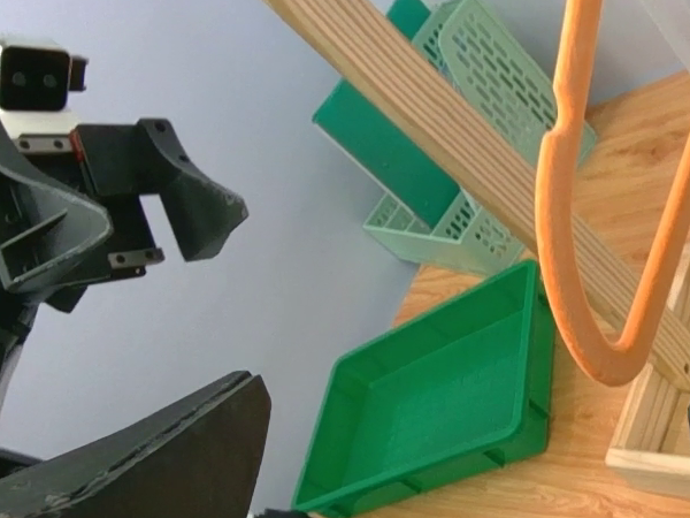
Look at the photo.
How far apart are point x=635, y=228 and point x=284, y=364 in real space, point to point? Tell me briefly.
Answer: Just about 57.0 cm.
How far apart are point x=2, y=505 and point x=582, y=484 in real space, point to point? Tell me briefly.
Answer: Just about 65.8 cm.
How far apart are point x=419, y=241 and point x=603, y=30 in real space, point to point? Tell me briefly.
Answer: Just about 39.3 cm.
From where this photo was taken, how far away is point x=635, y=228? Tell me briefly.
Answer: It's about 83.6 cm away.
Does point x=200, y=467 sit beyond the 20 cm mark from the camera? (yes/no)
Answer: No
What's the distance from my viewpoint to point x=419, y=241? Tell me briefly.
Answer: 109.9 cm or so.
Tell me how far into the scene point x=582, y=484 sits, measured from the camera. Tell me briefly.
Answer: 66.4 cm, roughly.
